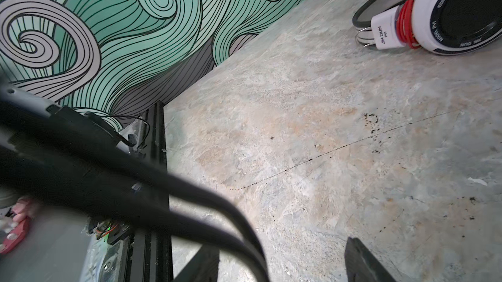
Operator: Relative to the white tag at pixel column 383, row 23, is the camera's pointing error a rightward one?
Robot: no
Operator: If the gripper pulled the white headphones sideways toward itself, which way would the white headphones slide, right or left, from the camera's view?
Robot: left
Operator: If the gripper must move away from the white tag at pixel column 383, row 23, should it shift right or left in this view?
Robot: left
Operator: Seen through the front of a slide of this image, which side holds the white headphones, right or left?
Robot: right
